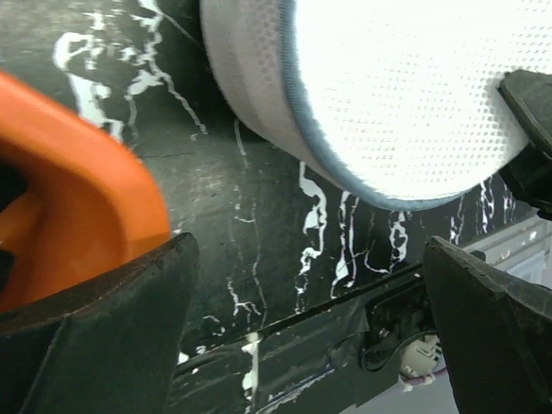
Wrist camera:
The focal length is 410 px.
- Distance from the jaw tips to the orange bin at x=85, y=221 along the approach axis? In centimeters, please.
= 1.1
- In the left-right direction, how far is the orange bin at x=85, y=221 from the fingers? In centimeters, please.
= left: 8.7
